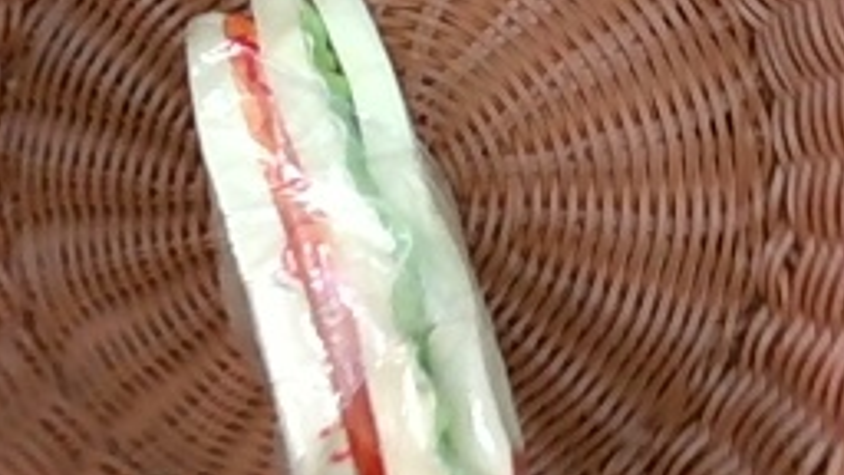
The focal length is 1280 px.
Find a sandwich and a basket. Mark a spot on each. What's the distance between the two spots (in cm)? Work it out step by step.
Sandwich: pixel (344, 282), depth ≈ 27.9 cm
Basket: pixel (684, 1), depth ≈ 34.3 cm
Gap across the image ≈ 11.2 cm
Depth gap = 34.3 - 27.9 = 6.4 cm
Straight-line distance = sqrt(gap across the image^2 + depth gap^2) = sqrt(11.2^2 + 6.4^2) = 12.9 cm
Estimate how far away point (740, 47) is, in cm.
34.4
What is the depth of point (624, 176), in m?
0.349
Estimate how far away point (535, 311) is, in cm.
35.8
